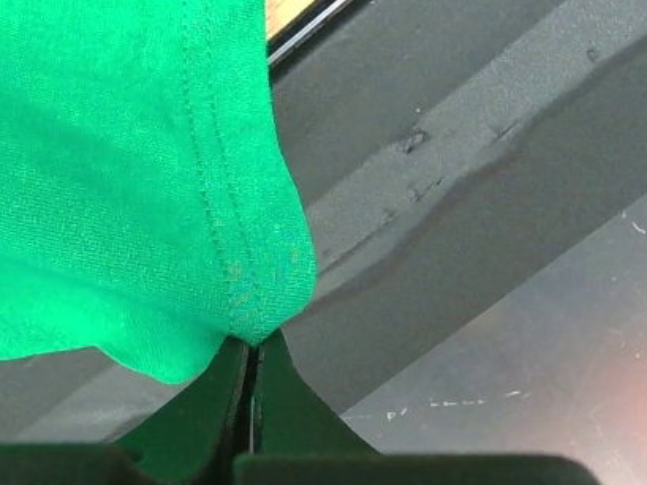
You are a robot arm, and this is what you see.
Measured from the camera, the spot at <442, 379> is 10 in away.
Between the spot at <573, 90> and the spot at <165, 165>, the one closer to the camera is the spot at <165, 165>.
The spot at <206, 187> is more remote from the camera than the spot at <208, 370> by 2 in.
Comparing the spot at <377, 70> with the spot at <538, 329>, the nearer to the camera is the spot at <377, 70>.
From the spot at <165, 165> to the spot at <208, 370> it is 3 in.
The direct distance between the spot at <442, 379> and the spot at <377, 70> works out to 5 in.
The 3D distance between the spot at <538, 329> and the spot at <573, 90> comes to 4 in.
